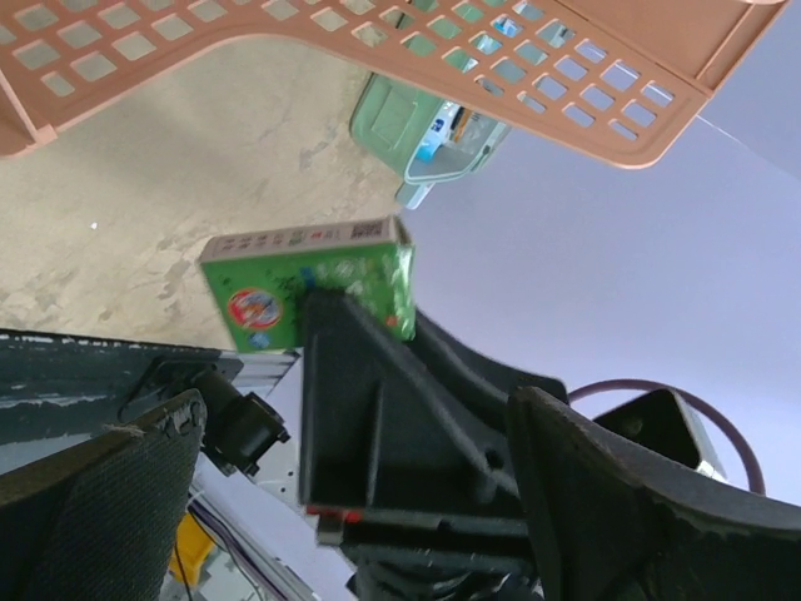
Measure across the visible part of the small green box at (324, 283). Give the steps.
Actual size ≈ 5.6 cm
Edges: (212, 292), (410, 277)
Size in pixels = √((410 - 212)² + (292 - 277)²) = 199 px
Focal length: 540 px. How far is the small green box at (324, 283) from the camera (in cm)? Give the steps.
Distance = focal length × actual size / size in pixels = 540 × 5.6 / 199 = 15.2 cm
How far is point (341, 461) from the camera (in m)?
0.184
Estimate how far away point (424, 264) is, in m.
0.933
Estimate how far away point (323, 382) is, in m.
0.164
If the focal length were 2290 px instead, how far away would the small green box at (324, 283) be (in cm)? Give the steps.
Distance = focal length × actual size / size in pixels = 2290 × 5.6 / 199 = 64.4 cm
